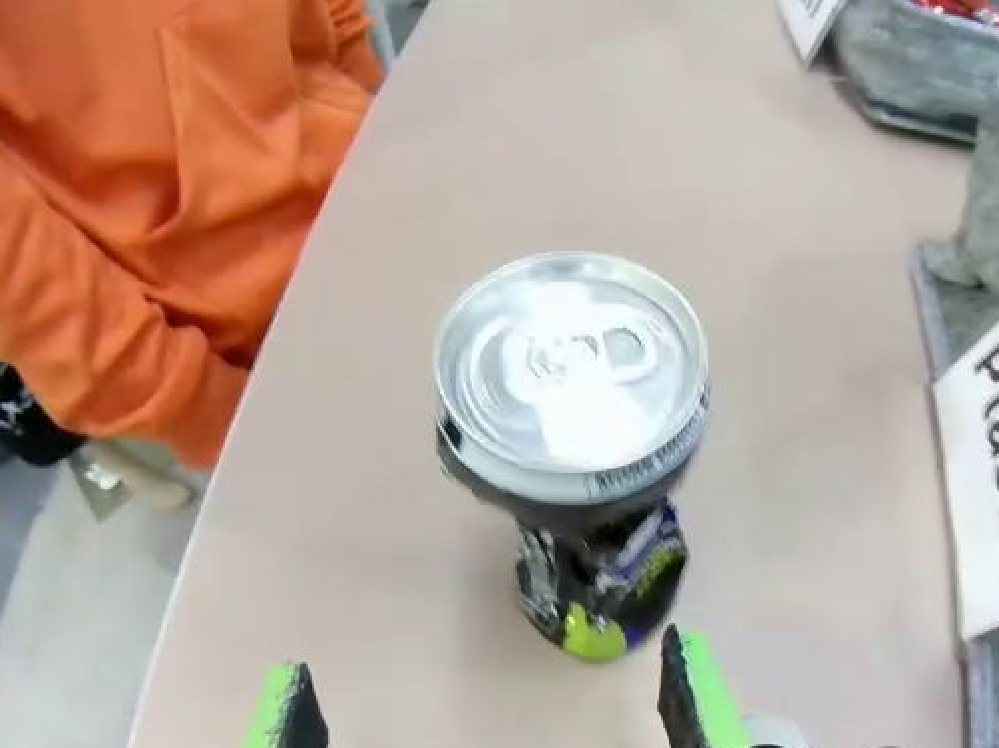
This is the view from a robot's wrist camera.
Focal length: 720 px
Side to side, the width of the can at (572, 353) is about 0.05 meters.
Taking depth into account, the can at (572, 353) and the grey basket at (922, 70) are 0.35 meters apart.
The depth of the grey basket at (922, 70) is 0.29 meters.
